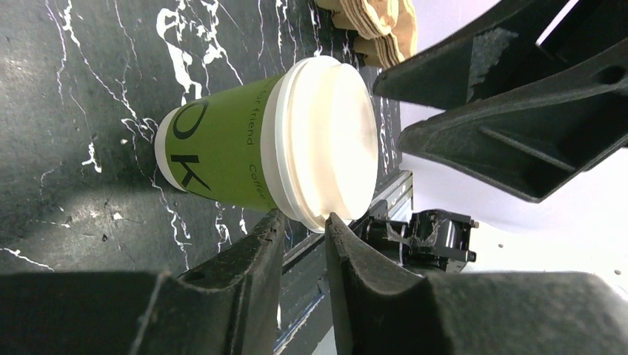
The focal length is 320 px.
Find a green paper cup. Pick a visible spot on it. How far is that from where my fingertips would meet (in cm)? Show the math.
Where the fingertips would meet: at (303, 218), depth ≈ 14.9 cm
Green paper cup: at (266, 146), depth ≈ 12.5 cm
Ahead = object depth - fingertip depth = 12.5 - 14.9 = -2.4 cm
Right of the fingertips ≈ -1.4 cm
Down from the fingertips ≈ -3.1 cm
Straight-line distance = √(ahead² + right² + down²) = √((-2.4)² + (-1.4)² + (-3.1)²) = 4.2 cm
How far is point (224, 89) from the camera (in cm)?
24.7
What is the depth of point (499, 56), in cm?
17.5
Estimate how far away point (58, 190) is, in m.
0.156
